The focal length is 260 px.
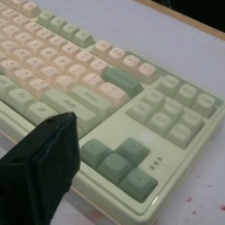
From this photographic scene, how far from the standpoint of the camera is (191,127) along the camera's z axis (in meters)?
0.201

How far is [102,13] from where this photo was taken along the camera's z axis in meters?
0.440

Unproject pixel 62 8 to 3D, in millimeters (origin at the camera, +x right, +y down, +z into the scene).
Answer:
(-77, -166, 428)

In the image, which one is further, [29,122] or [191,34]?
[191,34]

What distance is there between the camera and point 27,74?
23.1 centimetres

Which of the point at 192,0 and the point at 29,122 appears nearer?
the point at 29,122

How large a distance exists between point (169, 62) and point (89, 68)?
0.139 meters

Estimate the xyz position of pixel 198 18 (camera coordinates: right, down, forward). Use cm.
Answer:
(62.1, -68.2, 178.0)

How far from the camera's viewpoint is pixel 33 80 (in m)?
0.231

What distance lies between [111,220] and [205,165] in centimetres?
9.9

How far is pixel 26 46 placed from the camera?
0.267 m

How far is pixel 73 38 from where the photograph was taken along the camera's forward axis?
11.28 inches

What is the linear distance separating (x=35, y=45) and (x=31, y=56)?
0.056 ft

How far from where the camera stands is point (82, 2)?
0.462m

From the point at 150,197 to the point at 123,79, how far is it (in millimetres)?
115

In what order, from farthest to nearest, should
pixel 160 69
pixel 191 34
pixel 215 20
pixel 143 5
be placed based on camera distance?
pixel 215 20 → pixel 143 5 → pixel 191 34 → pixel 160 69

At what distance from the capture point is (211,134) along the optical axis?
8.20 inches

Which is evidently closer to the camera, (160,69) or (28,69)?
(28,69)

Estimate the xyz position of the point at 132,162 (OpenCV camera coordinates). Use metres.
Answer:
(0.015, 0.035, 0.177)

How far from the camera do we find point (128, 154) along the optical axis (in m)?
0.179

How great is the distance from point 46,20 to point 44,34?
0.104 feet

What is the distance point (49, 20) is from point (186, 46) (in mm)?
206

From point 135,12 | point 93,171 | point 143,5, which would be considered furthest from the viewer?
point 143,5
